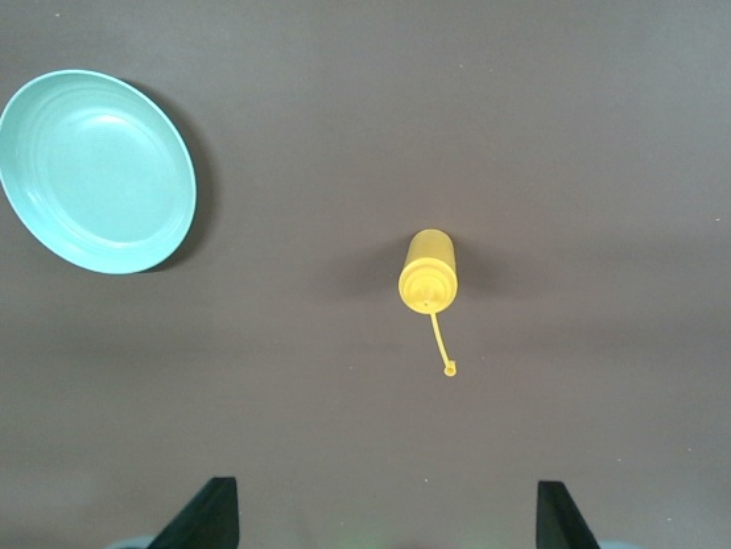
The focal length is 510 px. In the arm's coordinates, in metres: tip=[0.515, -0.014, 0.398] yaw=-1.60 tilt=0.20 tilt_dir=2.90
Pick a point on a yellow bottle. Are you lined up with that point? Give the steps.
Yellow bottle: pixel (429, 273)
Spot straight below the gripper: (421, 281)
Error right in the picture: about 0.006 m
Error up in the picture: about 0.006 m
Picture right, in the arm's axes = (cos(yaw), sin(yaw)) = (cos(-1.60), sin(-1.60)) = (-0.029, -1.000)
Picture up, in the arm's axes = (-sin(yaw), cos(yaw)) = (1.000, -0.029)
Move = error right * picture right + error up * picture up = 0.006 * (-0.029, -1.000) + 0.006 * (1.000, -0.029) = (0.006, -0.006) m
Target = tip + move = (0.515, -0.014) + (0.006, -0.006) = (0.521, -0.020) m
Distance to move = sqrt(0.006^2 + (-0.006)^2) = 0.008 m
Lined up (within 0.02 m)? 0.008 < 0.02, so yes
